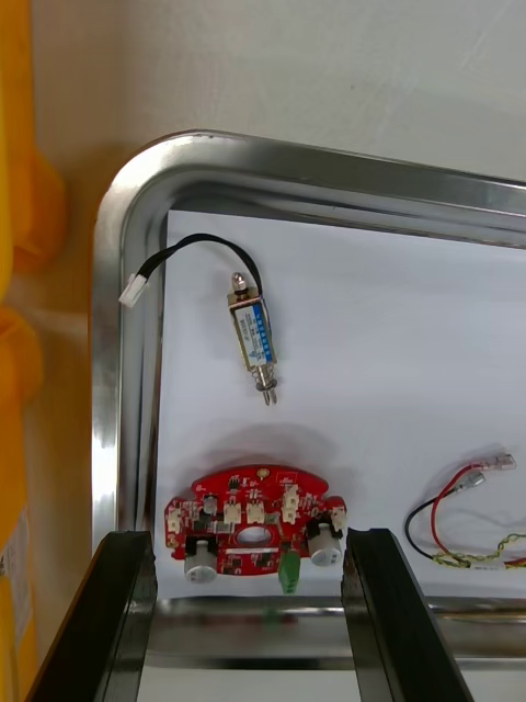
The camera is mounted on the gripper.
depth at the point at (398, 409): 212 mm
the point at (273, 154) compared to the point at (183, 417), nearer: The point at (273, 154)
camera proximity the point at (68, 438) vs the point at (468, 68): The point at (468, 68)
dist the point at (68, 438) to the point at (398, 409): 159 mm
range to the point at (159, 33): 149 mm
straight-line distance the point at (159, 33) to the point at (273, 154): 62 mm
the point at (110, 340) z-depth: 156 mm
